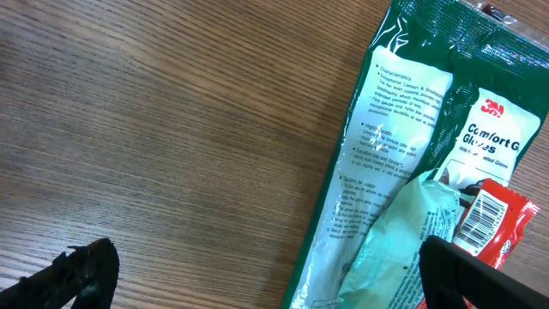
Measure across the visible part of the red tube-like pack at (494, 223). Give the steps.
Physical size: about 3.1 cm
Opposite edges: (469, 208), (521, 240)
Size in the image = sqrt((521 - 469)^2 + (240 - 208)^2) = 61 px
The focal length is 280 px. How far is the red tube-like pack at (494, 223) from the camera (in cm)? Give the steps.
Depth = focal length * physical size / size in the image = 280 * 3.1 / 61 = 14.2 cm
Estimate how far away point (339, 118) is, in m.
0.172
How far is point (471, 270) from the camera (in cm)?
6.8
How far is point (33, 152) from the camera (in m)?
0.147
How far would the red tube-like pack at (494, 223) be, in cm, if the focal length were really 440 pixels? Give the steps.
Depth = focal length * physical size / size in the image = 440 * 3.1 / 61 = 22.4 cm
